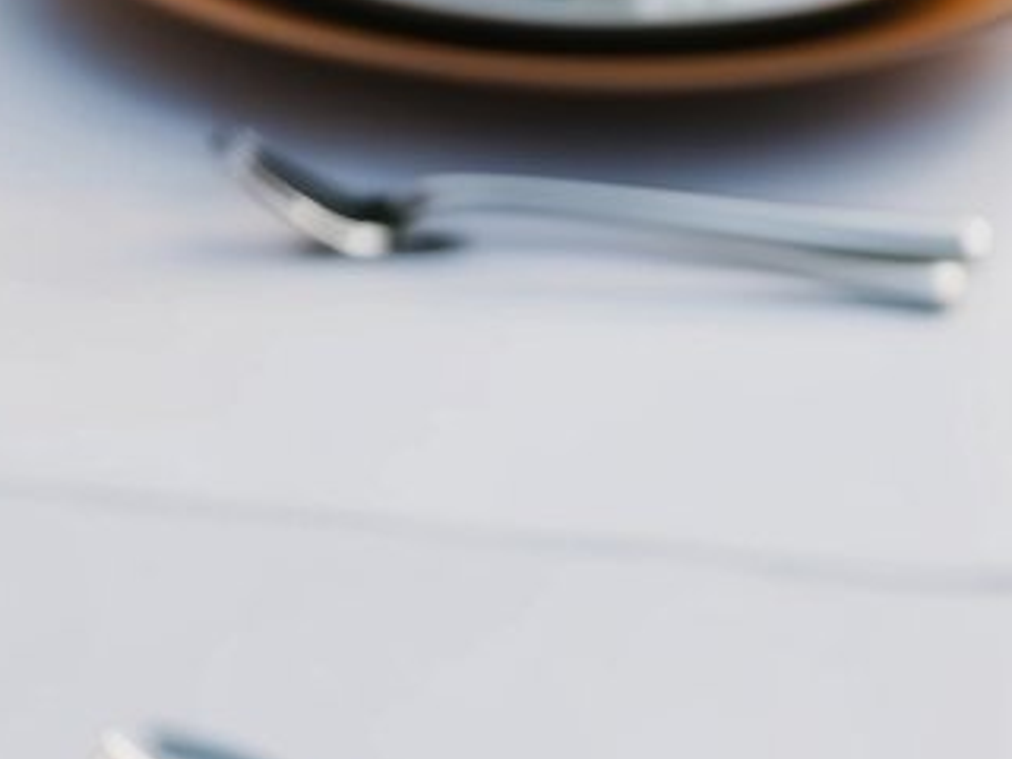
Along the viewing direction, how far away is the silver fork at <615, 216>? Round it.

It's roughly 1.8 metres from the lens.

